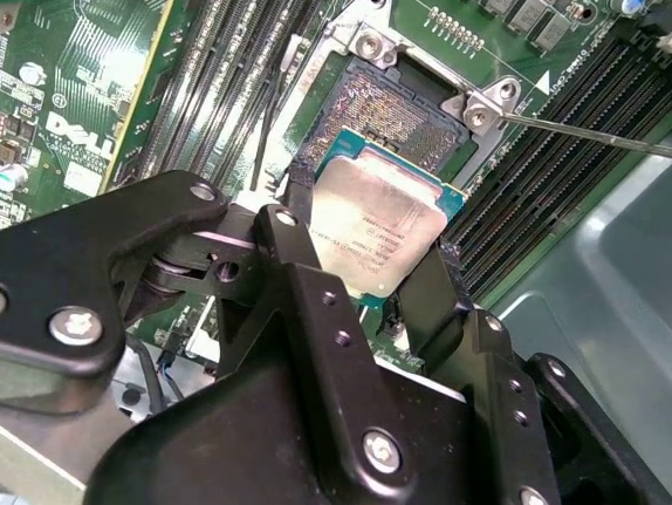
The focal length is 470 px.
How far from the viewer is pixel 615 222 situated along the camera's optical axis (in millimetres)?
186

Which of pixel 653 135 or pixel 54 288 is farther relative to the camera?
pixel 653 135

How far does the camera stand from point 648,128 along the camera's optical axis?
0.169m

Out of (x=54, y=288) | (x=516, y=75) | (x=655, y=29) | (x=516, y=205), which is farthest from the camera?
(x=516, y=205)

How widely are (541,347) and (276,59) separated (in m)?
0.149

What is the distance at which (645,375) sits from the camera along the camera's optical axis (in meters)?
0.144

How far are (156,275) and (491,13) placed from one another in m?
0.133

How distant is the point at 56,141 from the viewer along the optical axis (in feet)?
0.583

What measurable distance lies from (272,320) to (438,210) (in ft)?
0.244

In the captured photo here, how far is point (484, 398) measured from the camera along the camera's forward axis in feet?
0.289

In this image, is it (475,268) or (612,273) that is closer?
(612,273)

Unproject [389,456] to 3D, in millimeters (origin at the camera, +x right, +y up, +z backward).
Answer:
(7, -27, -61)

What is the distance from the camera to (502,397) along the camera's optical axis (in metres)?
0.087

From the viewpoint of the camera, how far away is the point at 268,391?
2.72 inches

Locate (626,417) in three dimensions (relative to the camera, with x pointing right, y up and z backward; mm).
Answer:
(90, -51, -143)

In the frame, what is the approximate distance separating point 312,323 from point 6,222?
7.31 inches

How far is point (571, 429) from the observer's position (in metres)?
0.100
